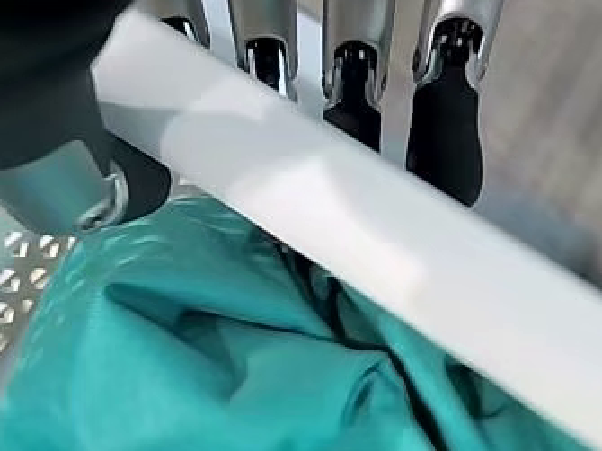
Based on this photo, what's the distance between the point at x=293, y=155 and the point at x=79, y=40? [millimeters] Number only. 40
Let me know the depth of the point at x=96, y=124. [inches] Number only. 3.1
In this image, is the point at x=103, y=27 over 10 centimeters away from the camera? no
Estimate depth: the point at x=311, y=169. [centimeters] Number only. 9.3
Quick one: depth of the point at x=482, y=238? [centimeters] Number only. 9.2
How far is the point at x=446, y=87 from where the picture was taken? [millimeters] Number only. 126
